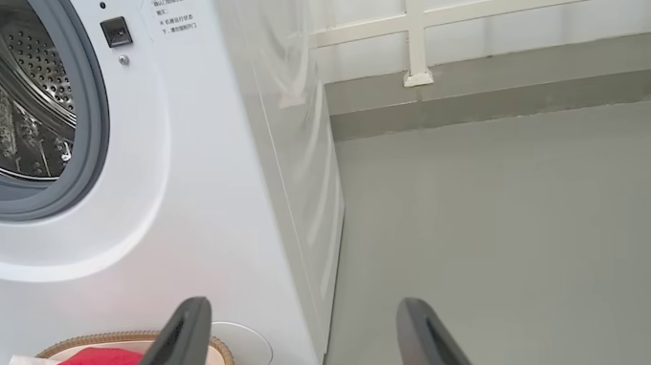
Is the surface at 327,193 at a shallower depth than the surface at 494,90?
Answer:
yes
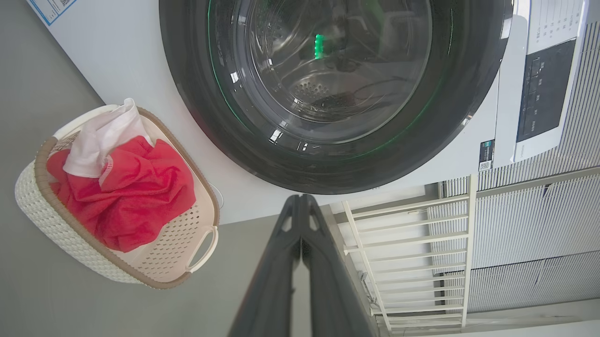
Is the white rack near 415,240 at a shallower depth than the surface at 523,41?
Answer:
no
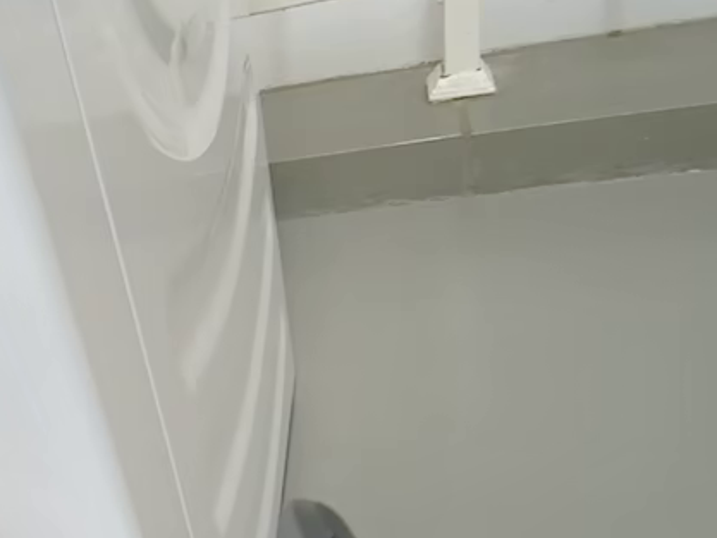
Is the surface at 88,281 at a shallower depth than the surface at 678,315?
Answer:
yes
